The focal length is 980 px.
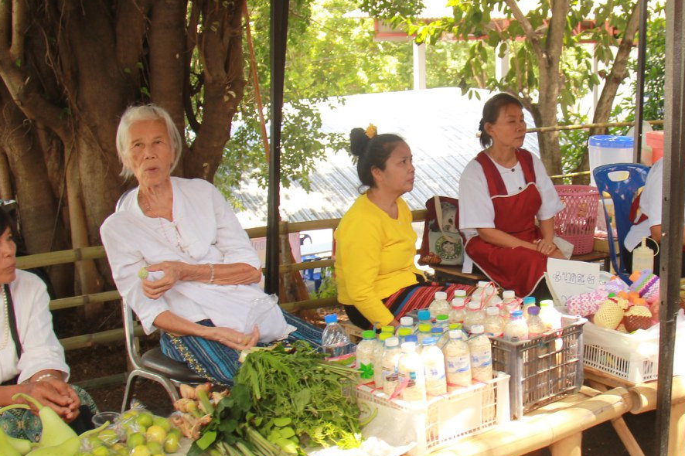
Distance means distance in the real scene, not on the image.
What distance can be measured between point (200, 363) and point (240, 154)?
5.62 metres

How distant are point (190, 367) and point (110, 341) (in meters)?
1.81

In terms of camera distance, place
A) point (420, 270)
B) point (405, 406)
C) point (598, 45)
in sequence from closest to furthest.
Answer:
point (405, 406)
point (420, 270)
point (598, 45)

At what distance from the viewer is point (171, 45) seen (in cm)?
557

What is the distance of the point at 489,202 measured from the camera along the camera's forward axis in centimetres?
505

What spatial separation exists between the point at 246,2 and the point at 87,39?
92 centimetres

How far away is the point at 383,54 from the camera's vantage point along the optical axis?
2288 cm

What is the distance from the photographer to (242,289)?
409cm

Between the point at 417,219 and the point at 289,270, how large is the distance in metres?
0.83

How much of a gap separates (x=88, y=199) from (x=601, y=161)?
4.20 metres

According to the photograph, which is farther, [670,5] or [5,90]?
[5,90]

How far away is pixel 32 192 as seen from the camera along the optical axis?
5685 millimetres

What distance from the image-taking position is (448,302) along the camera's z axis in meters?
3.67

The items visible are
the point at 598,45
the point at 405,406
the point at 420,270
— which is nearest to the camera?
the point at 405,406

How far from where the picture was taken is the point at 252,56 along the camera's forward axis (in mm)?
6299

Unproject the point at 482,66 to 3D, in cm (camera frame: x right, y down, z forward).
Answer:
(134, -155, 937)

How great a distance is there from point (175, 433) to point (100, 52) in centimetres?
304

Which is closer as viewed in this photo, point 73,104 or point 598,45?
point 73,104

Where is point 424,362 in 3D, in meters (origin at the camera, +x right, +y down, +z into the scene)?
(0.25, 0.41, 2.98)

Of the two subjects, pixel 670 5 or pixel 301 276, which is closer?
pixel 670 5

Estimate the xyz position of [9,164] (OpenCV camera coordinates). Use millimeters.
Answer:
(-1809, -344, 5686)

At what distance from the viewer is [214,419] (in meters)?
2.97

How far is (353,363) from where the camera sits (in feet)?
10.7
